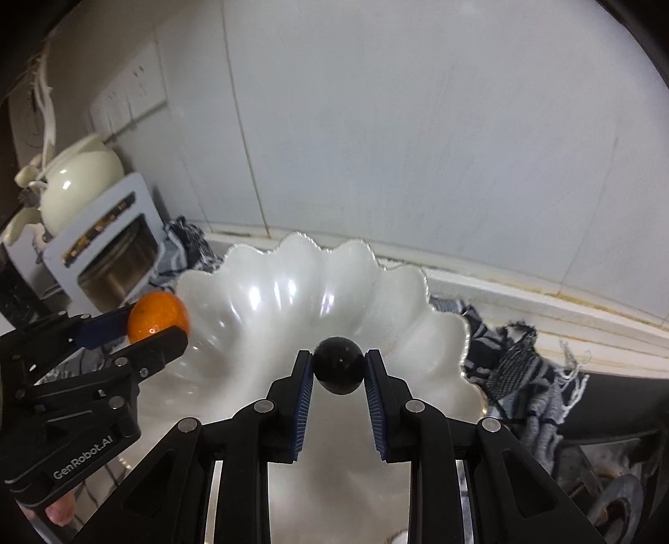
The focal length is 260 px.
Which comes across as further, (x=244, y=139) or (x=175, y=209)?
(x=175, y=209)

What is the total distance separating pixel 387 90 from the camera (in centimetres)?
14.5

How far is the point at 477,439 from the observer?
57mm

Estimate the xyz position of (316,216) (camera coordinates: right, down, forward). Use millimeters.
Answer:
(-23, -73, 257)

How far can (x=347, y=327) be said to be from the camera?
0.24 m

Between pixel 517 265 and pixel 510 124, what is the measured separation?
0.14 metres

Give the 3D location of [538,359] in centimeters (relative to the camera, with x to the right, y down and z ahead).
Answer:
(17.0, 6.1, 16.5)

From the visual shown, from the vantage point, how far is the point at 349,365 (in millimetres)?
114

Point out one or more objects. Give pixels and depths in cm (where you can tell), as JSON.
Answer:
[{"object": "tangerine", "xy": [157, 316], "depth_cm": 12.2}, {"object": "small dark round fruit", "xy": [338, 365], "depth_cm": 11.4}, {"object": "cream teapot", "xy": [79, 184]}, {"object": "stove burner", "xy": [618, 502]}]

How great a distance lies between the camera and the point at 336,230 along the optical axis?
262mm

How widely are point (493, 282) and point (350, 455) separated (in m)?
0.21

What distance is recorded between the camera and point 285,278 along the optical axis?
25.5 centimetres

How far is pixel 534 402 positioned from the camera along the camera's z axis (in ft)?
0.48

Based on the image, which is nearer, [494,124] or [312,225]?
[494,124]

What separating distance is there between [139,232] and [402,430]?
405mm

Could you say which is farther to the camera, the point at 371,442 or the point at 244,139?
the point at 244,139

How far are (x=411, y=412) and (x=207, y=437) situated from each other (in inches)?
2.46

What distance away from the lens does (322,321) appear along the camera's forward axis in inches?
9.83
